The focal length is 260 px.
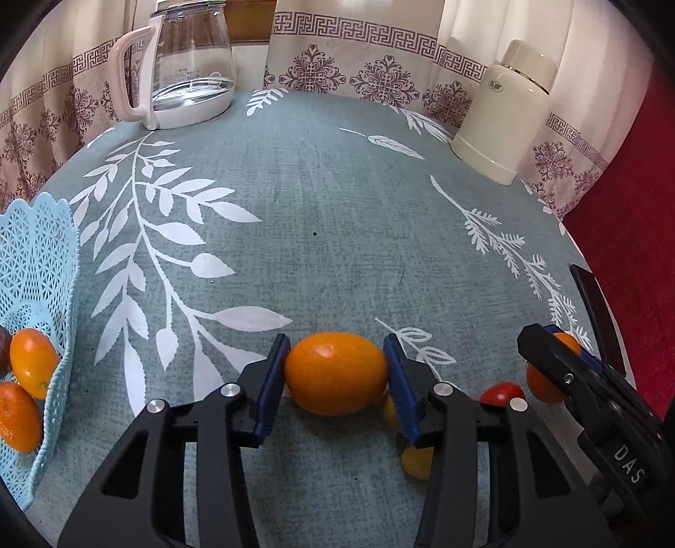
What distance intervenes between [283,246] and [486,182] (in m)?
0.311

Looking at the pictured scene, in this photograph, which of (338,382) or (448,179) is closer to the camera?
(338,382)

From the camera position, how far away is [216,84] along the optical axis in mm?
282

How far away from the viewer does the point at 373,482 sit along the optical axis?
3.62 inches

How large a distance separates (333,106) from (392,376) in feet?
1.331

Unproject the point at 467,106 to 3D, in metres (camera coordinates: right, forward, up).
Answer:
(0.313, 0.459, 0.402)

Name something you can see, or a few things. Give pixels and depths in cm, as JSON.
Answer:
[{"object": "teal leaf-print tablecloth", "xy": [316, 202], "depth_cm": 19.8}, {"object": "oval orange kumquat", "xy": [336, 373], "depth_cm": 9.4}]

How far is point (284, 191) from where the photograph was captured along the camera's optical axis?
201mm

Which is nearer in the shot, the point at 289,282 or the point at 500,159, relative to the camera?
the point at 289,282

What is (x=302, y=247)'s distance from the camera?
0.555 ft

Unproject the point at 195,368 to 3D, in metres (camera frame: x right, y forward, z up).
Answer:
(-0.069, 0.110, -0.045)

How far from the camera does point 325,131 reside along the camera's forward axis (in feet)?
0.935

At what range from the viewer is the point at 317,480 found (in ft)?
0.293

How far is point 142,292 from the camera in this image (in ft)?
0.408

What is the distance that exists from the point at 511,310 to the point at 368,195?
15.6 cm

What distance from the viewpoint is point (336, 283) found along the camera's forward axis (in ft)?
0.516

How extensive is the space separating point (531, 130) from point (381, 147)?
0.253m

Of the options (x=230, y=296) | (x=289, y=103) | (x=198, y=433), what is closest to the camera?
(x=198, y=433)
